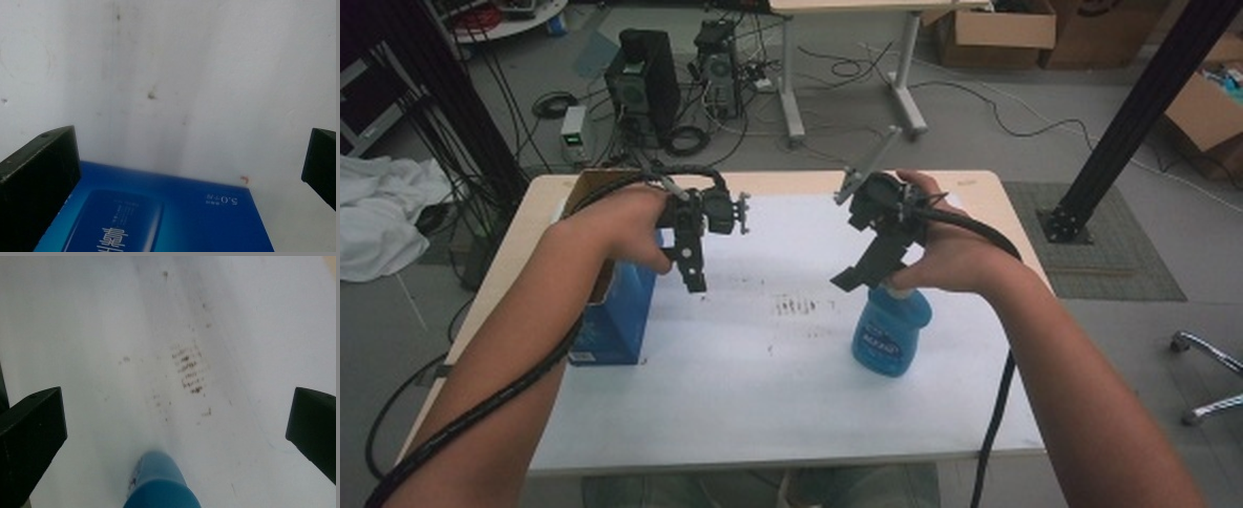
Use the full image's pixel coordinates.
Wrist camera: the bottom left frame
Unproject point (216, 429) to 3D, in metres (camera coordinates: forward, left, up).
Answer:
(0.301, -0.063, -0.062)

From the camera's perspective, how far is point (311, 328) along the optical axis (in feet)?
1.12

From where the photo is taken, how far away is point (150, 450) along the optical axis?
0.950 feet

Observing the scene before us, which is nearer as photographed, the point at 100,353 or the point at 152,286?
the point at 100,353

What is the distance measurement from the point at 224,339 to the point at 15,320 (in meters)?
0.30

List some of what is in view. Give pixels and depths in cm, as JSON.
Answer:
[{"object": "bottle", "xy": [160, 480], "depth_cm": 13.7}]

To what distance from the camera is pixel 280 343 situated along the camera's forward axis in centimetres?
33.3

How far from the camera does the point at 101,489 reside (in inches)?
10.84

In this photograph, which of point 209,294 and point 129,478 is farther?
point 209,294

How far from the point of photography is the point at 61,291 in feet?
1.07

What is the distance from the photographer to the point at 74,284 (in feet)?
1.08

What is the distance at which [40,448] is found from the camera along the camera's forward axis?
75mm

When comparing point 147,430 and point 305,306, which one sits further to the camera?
point 305,306

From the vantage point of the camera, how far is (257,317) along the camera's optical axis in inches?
13.36

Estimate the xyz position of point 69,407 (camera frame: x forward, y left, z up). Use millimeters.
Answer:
(293, 129, -34)

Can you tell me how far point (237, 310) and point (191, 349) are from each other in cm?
9.3

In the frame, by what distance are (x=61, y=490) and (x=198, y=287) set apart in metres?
0.33

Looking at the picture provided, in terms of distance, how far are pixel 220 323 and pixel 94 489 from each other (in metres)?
0.28
